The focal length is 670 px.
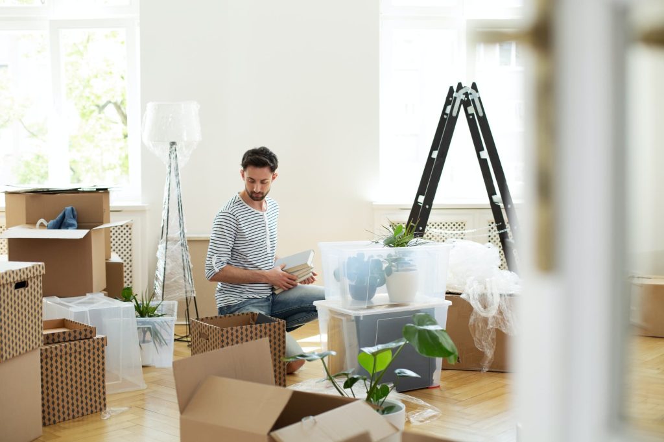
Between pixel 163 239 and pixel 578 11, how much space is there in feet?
11.5

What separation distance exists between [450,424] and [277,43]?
2.80 m

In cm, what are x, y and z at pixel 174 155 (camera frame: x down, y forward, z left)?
(-37, 382, 90)

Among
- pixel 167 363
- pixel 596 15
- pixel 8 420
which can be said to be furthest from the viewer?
pixel 167 363

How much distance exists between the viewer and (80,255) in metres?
3.07

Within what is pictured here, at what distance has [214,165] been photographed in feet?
14.1

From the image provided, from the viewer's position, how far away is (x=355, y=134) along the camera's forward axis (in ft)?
14.2

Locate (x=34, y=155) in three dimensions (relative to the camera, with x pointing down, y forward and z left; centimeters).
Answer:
(-44, 455, 202)

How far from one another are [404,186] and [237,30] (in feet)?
4.94

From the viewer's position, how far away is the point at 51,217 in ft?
10.7

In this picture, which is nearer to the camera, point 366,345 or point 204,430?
point 204,430

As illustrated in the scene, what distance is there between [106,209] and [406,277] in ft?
5.19

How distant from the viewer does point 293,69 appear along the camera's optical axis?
4.31 metres

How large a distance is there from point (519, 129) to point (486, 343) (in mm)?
2489

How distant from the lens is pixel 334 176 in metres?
4.34

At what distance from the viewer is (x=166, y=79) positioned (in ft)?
13.9

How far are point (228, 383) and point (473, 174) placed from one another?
3.40 metres

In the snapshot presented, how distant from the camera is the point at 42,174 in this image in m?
4.57

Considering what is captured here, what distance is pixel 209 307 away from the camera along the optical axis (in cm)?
417

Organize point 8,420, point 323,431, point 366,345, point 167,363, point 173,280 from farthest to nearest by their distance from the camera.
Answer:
point 173,280 > point 167,363 > point 366,345 > point 8,420 > point 323,431

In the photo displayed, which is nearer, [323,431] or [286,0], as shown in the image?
[323,431]

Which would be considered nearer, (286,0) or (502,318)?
(502,318)

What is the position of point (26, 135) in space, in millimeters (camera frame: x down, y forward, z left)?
(-576, 4539, 2067)
